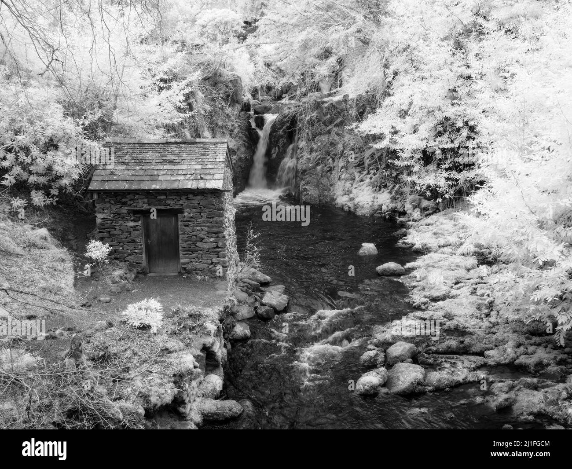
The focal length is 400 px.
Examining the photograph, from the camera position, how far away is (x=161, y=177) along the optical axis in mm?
9695

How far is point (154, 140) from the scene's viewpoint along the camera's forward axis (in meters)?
10.7

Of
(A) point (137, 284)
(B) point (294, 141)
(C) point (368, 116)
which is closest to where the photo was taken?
(A) point (137, 284)

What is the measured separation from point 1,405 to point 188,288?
4.94 m

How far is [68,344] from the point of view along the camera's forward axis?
6609 millimetres

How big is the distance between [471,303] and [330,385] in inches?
181

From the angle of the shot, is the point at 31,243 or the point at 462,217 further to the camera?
the point at 462,217

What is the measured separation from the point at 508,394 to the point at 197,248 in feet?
23.6

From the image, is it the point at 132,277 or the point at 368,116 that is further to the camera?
the point at 368,116

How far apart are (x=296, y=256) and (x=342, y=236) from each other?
3.02 meters

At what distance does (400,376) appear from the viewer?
7254 millimetres

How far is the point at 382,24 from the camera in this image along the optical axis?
15.9 metres

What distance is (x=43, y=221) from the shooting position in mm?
10539

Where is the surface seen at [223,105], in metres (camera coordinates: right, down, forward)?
(-3.27, -6.76, 20.84)

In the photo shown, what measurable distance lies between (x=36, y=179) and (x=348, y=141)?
47.5ft

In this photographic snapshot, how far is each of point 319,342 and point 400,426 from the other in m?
2.85

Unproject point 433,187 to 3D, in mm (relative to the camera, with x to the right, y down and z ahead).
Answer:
(5951, -1889, 15992)

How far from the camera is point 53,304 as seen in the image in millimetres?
7613

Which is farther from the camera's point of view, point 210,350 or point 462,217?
point 462,217

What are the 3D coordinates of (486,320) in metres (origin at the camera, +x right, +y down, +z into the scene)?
(4.55, 1.96, 9.02)

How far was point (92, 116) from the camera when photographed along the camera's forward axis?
10.9 meters

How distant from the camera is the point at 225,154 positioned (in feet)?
34.4

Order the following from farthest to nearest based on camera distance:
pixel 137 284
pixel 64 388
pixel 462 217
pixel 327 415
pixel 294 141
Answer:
1. pixel 294 141
2. pixel 462 217
3. pixel 137 284
4. pixel 327 415
5. pixel 64 388
